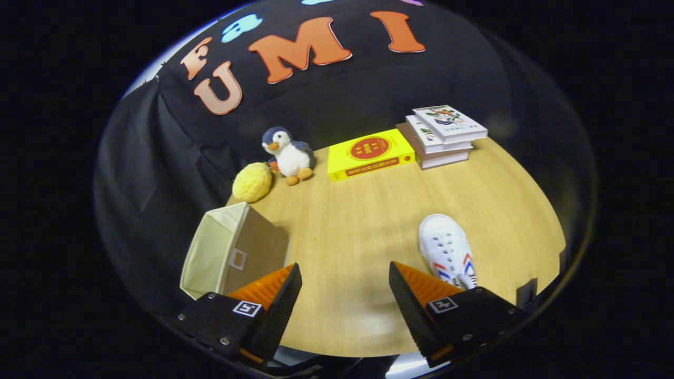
**How much depth separates the open box located at column 232, row 252 from the spot at pixel column 372, row 132? Answer in a sentence.**
Behind the open box located at column 232, row 252, at a greater camera distance, sits the spot at pixel column 372, row 132, by 47.2 centimeters.

**is the bench located at column 358, row 221 behind the spot at pixel column 427, row 227 depth-wise
Return a boolean.**
true

**How far away does the spot at pixel column 366, row 190 sit from the point where this was shot? Answer in a sentence.**
From the lens, the spot at pixel column 366, row 190 is about 45.5 centimeters away.

**In this picture, how far from the camera is the spot at pixel column 405, row 313? Answer in a sentence.**
The camera is separated from the spot at pixel column 405, row 313 by 8.3 centimeters.

**From this vantage point, how far off is the spot at pixel column 362, row 215? Answer in a sentence.**
The range from the camera to the spot at pixel column 362, row 215 is 39.9 centimeters.

**Estimate depth: the spot at pixel column 481, row 215. Answer in a sentence.**
The range from the camera to the spot at pixel column 481, row 215 is 27.6 centimeters.

**what depth is the spot at pixel column 296, row 306 at
Answer in a sentence.**
Relative to the camera, the spot at pixel column 296, row 306 sits at a depth of 27.3 centimeters.

